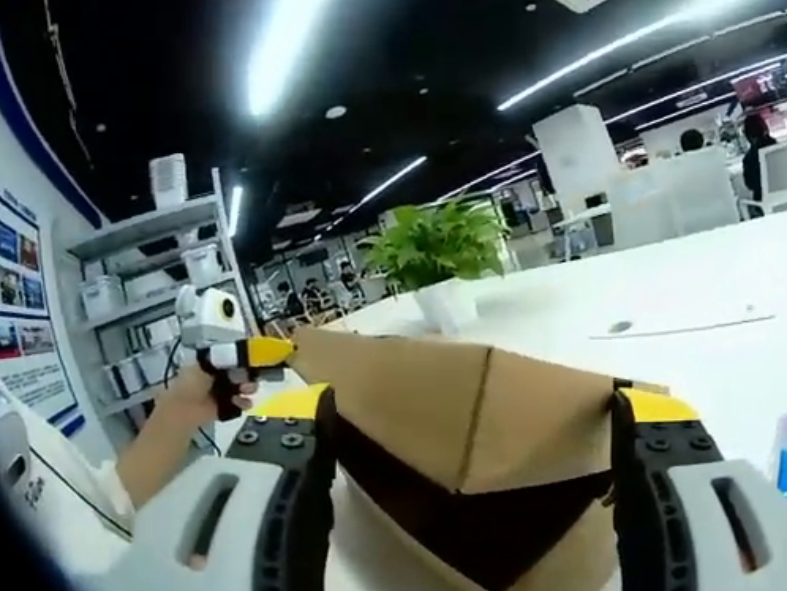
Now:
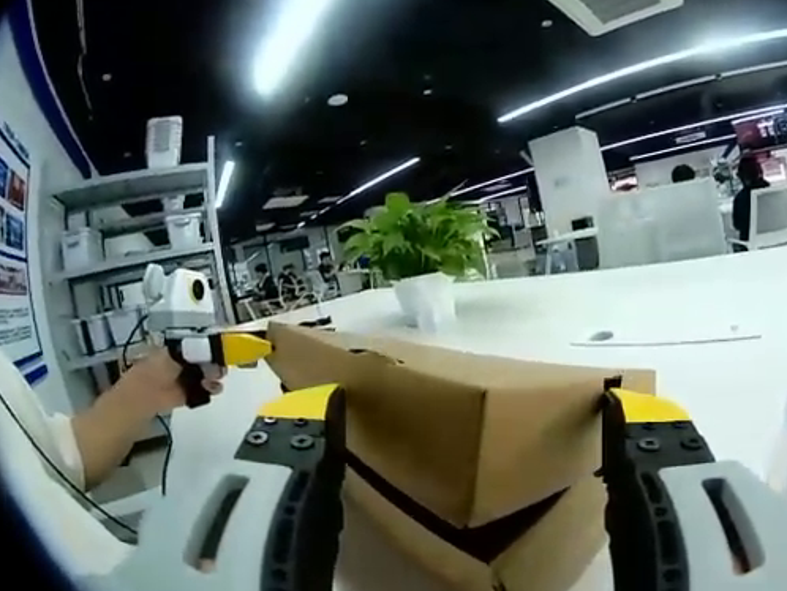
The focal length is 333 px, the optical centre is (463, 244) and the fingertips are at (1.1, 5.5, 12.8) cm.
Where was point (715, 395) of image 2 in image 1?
[729, 387]
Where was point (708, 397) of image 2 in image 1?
[722, 390]
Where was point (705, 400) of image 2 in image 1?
[719, 393]
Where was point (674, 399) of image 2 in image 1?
[683, 397]
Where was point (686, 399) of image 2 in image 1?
[701, 392]
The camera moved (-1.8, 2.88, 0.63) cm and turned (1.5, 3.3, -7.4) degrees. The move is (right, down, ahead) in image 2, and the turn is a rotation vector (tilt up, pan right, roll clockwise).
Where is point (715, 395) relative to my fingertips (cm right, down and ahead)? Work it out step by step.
In image 1: (729, 387)
Lens distortion: large, but it has little effect on this depth
Corrected for the turn = (729, 387) rotated by (-1.5, -3.3, 7.4) degrees = (682, 422)
Parallax in x = 682 - 715 = -33 px
Pixels from centre = 682 - 463 = 219 px
Depth = (focal length · move right - pixels from centre · move ahead) / parallax = (333 · (-1.8) - 219 · 0.63) / (-33) = (-599.4 - 137.97) / (-33) = -737.37 / (-33) = 22.3 cm
Right of the camera ≈ 23.8 cm
Down from the camera ≈ 14.3 cm
Offset = (right, down, depth) - fingertips = (23.8, 14.3, 22.3) - (1.1, 5.5, 12.8) = (22.7, 8.8, 9.5) cm
Between the fingers? no
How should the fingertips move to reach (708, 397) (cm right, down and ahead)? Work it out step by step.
In image 1: (722, 390)
Lens distortion: large, but it has little effect on this depth
Corrected for the turn = (722, 390) rotated by (-1.5, -3.3, 7.4) degrees = (675, 425)
Parallax in x = 675 - 708 = -33 px
Pixels from centre = 675 - 463 = 212 px
Depth = (focal length · move right - pixels from centre · move ahead) / parallax = (333 · (-1.8) - 212 · 0.63) / (-33) = (-599.4 - 133.56) / (-33) = -732.96 / (-33) = 22.2 cm
Right of the camera ≈ 22.8 cm
Down from the camera ≈ 14.2 cm
Offset = (right, down, depth) - fingertips = (22.8, 14.2, 22.2) - (1.1, 5.5, 12.8) = (21.7, 8.7, 9.4) cm
Between the fingers? no
